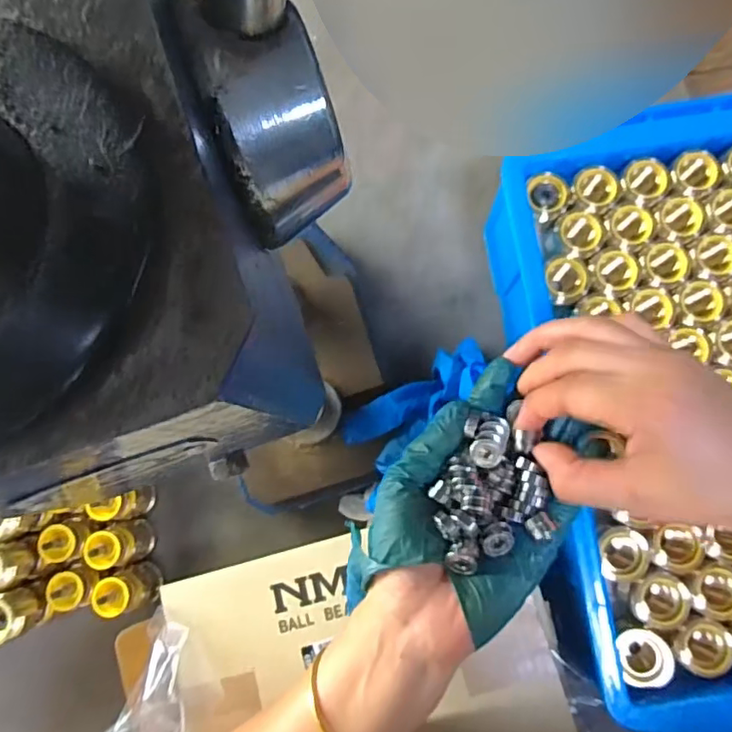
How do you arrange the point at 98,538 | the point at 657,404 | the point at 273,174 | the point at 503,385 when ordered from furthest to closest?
the point at 98,538 > the point at 503,385 > the point at 657,404 > the point at 273,174

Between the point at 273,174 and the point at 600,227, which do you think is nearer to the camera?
the point at 273,174

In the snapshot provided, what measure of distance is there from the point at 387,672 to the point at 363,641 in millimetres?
18

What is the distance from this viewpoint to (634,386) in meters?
0.24

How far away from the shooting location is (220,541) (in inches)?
17.10

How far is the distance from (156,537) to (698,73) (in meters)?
0.60

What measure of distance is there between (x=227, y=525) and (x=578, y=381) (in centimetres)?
29.4

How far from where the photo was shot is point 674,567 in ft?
1.09

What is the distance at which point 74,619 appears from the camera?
436 mm

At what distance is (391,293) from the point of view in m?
0.45

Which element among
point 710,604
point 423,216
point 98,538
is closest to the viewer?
point 710,604

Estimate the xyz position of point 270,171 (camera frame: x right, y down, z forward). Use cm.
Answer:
(-1.6, -3.3, 9.6)

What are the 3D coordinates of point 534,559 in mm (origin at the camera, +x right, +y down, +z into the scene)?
(81, 92, 271)

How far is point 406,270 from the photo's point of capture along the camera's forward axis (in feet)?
1.49

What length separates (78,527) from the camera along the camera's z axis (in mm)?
405

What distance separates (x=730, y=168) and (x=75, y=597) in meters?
0.51

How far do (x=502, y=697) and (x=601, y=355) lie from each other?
222 millimetres

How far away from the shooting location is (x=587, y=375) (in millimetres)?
257

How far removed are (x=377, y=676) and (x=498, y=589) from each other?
7.1 cm

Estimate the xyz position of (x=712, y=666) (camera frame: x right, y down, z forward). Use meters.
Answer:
(0.194, 0.168, 0.316)

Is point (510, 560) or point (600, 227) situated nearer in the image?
point (510, 560)

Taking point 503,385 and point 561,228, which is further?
point 561,228

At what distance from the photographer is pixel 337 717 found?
27.2cm
